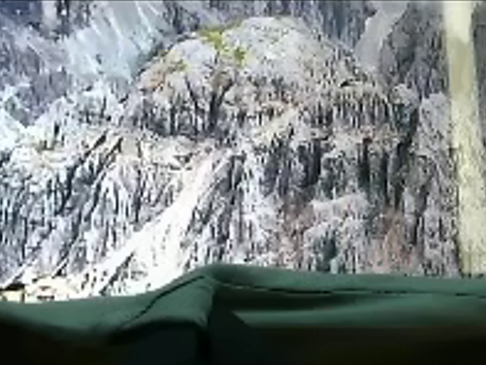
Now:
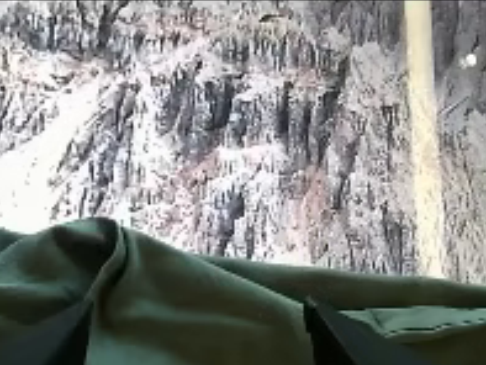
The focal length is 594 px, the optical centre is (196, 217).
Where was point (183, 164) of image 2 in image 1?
[284, 218]
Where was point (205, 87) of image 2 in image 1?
[298, 151]
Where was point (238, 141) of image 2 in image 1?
[327, 194]
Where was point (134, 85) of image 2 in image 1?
[241, 156]
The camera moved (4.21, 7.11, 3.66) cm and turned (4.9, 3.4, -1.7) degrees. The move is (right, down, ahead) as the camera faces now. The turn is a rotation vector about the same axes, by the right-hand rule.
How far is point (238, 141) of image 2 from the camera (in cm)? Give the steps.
Same point in image 1: (327, 194)
Lens distortion: small
With the camera's turn undone = (327, 194) rotated by (-4.9, -3.4, 1.7) degrees = (290, 248)
Disparity in y = 248 - 141 = 107 px
Pixels from centre = 248 - 217 = 31 px
Depth = (focal length * move down - pixels from centre * move ahead) / disparity = (594 * 7.11 - 31 * 3.66) / 107 = (4223.34 - 113.46) / 107 = 4109.88 / 107 = 38.4 cm
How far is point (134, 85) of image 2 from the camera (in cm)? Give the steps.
Same point in image 1: (241, 156)
Lens distortion: small
With the camera's turn undone = (241, 156) rotated by (-4.9, -3.4, 1.7) degrees = (207, 208)
Disparity in y = 208 - 85 = 123 px
Pixels from centre = 208 - 217 = -9 px
Depth = (focal length * move down - pixels from centre * move ahead) / disparity = (594 * 7.11 - (-9) * 3.66) / 123 = (4223.34 - (-32.94)) / 123 = 4256.28 / 123 = 34.6 cm
